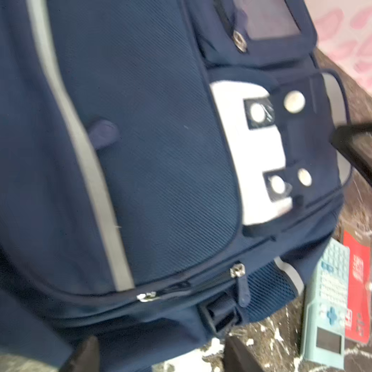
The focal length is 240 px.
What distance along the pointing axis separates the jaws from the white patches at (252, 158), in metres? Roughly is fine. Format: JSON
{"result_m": 0.13}

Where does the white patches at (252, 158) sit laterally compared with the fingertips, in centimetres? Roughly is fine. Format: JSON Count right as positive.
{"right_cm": 8}

